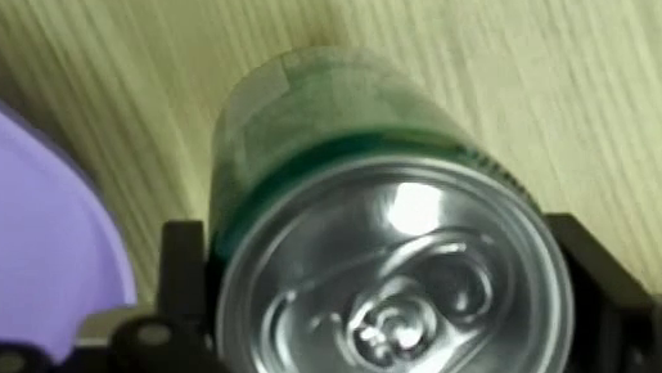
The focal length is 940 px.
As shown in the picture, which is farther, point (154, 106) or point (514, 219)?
point (154, 106)

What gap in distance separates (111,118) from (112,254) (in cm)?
4.1

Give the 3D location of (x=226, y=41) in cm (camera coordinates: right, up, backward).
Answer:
(-3.0, 4.2, -27.1)

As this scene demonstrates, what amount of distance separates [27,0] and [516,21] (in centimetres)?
13.9

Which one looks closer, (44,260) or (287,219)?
(287,219)

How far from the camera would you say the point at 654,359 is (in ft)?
0.418

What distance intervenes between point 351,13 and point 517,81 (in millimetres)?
52

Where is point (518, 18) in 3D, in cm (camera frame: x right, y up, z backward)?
(5.2, 4.7, -27.6)

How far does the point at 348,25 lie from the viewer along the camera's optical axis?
272 mm

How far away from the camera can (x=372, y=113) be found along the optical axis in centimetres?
16.3

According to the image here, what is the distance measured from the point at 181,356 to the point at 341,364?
39 mm

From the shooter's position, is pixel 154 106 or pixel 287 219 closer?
pixel 287 219

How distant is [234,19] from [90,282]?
0.093m

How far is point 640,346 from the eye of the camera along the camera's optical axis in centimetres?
13.7

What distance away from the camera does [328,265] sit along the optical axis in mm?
147

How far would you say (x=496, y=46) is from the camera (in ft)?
0.913

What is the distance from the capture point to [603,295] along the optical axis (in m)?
0.145

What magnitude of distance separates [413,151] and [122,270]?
141 millimetres

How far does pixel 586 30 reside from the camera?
0.915 ft

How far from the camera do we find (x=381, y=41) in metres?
0.275

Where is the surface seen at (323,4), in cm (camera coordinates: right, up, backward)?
(-0.3, 5.2, -27.0)
